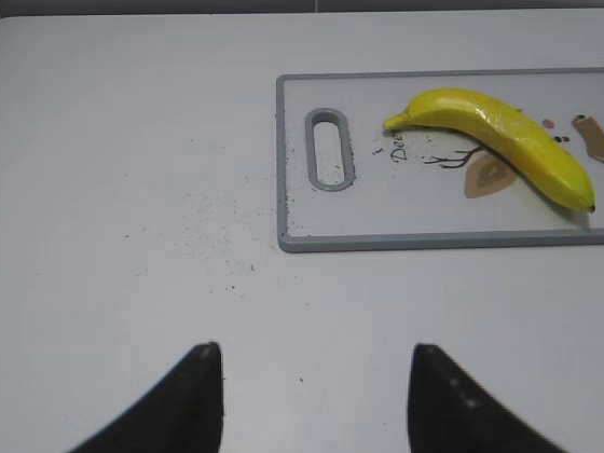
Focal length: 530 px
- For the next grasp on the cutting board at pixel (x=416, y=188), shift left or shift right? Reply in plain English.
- The cutting board at pixel (x=416, y=188) is positioned to the gripper's right.
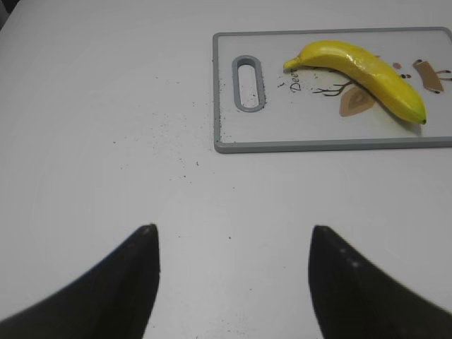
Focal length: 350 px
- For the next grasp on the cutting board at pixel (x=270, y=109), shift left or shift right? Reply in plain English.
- The cutting board at pixel (x=270, y=109) is positioned to the gripper's right.
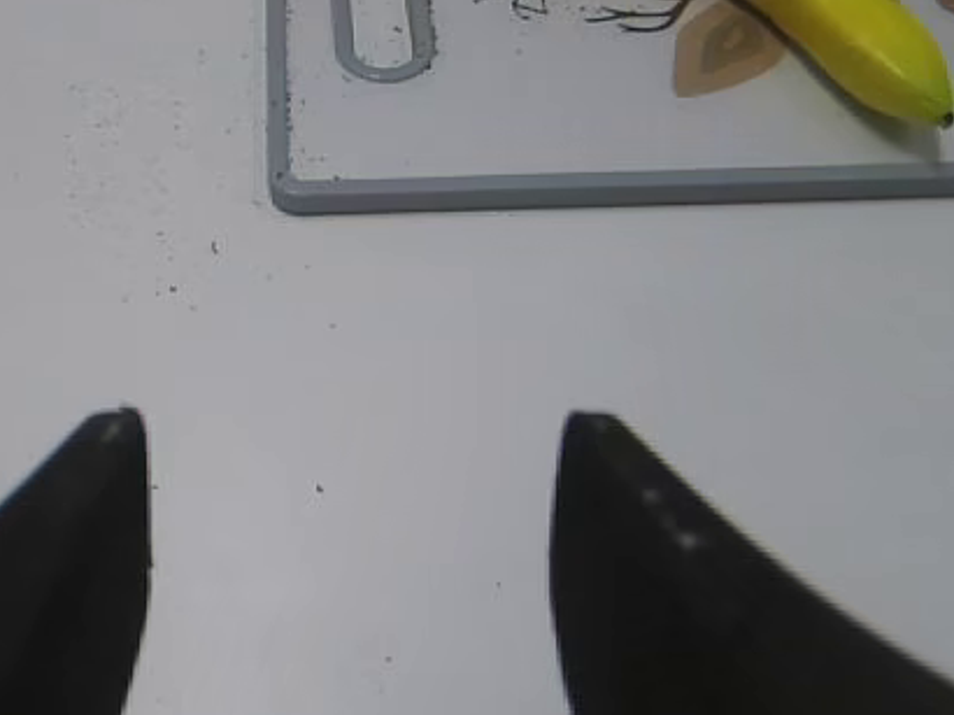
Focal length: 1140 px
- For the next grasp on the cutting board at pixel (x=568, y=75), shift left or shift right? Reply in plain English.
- The cutting board at pixel (x=568, y=75) is positioned to the gripper's right.
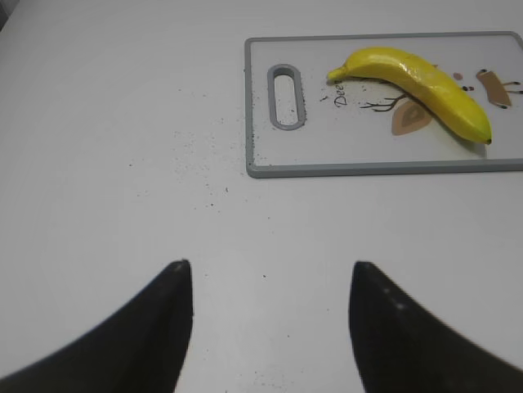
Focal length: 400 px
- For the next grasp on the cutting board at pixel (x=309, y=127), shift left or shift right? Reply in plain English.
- The cutting board at pixel (x=309, y=127) is positioned to the gripper's right.
